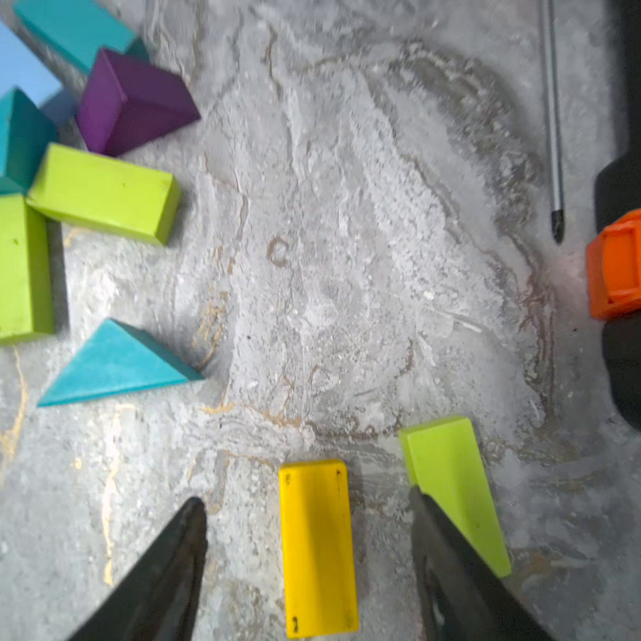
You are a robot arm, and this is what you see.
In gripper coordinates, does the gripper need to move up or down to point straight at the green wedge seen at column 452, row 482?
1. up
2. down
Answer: 2. down
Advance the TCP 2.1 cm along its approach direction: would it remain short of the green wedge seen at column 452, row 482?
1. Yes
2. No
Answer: 1. Yes
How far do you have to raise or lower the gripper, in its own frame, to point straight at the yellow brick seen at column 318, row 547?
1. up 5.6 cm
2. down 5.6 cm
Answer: 2. down 5.6 cm
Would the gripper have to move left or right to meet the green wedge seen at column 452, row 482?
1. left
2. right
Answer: 2. right
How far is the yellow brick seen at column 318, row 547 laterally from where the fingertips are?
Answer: Right 0.2 cm
